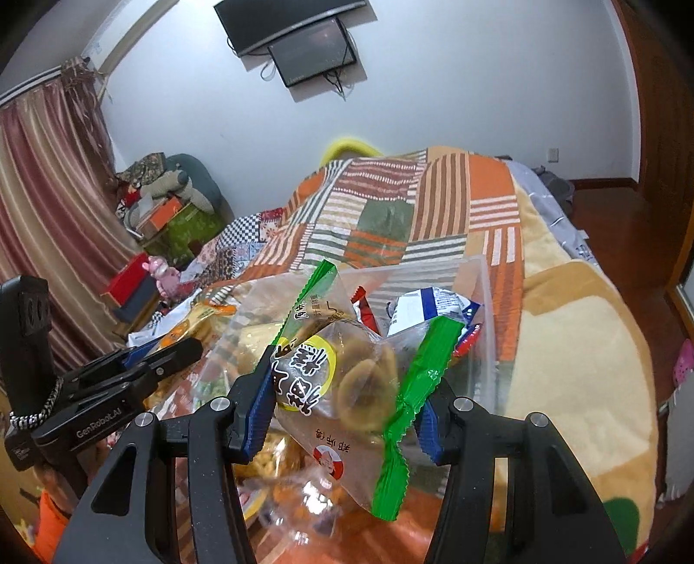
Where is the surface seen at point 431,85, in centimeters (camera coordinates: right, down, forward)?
(47.4, -104.0, 102.1)

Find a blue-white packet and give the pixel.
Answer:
(430, 308)

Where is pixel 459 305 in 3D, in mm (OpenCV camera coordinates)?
(92, 13, 190)

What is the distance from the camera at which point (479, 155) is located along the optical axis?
52.9 centimetres

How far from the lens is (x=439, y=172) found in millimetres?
559

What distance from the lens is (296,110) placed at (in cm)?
122.8

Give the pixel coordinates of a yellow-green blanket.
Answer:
(577,347)

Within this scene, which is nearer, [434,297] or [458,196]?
[434,297]

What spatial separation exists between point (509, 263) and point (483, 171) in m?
0.30

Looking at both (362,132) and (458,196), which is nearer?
(458,196)

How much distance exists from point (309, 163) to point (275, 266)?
1146 millimetres

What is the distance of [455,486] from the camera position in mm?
46

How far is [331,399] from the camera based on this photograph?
84 millimetres

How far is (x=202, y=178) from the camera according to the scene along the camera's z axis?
4.857 ft

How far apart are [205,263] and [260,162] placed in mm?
766

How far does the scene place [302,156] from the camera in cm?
142.7

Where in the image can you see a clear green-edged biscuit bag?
[347,382]

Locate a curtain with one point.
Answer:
(48, 208)

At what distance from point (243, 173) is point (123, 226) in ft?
3.13

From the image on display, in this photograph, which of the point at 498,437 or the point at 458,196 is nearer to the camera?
the point at 498,437

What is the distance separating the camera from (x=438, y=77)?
0.98 metres
